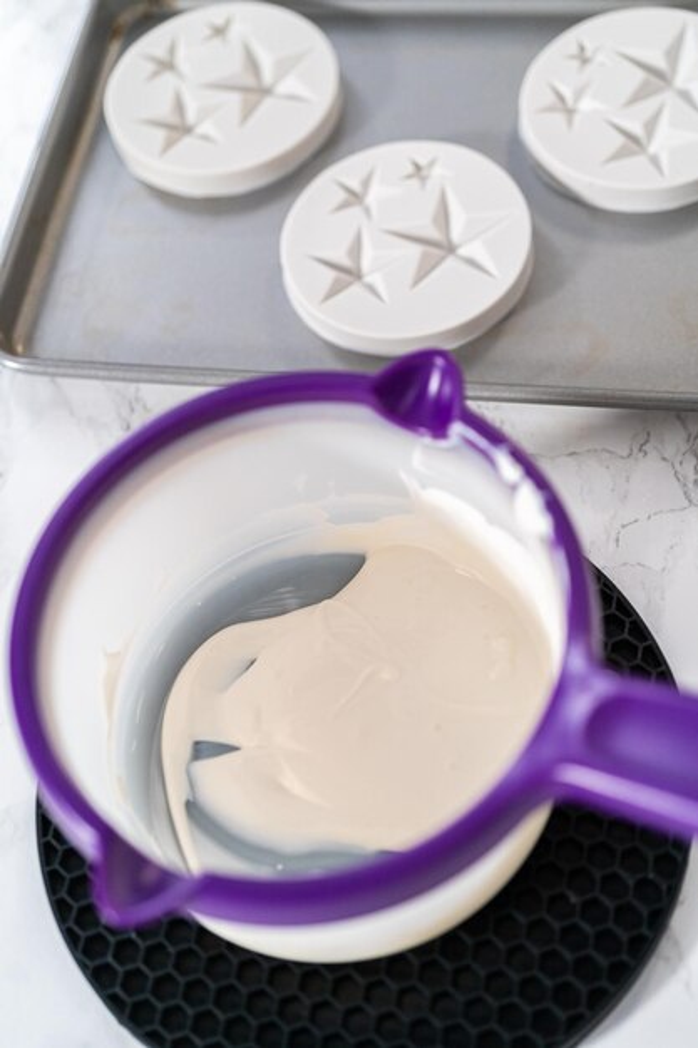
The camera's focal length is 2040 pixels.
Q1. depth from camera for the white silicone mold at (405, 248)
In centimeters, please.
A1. I'd estimate 66.8 centimeters.

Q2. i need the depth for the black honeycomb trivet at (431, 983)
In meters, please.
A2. It's roughly 0.526 meters from the lens.

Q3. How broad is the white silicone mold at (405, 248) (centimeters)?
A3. Somewhere near 8.2 centimeters.

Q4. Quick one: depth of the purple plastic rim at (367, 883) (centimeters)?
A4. About 43.8 centimeters from the camera.

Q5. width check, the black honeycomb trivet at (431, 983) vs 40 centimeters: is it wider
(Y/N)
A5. N

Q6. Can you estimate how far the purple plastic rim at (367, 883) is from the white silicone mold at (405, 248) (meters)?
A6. The distance is about 0.285 meters.

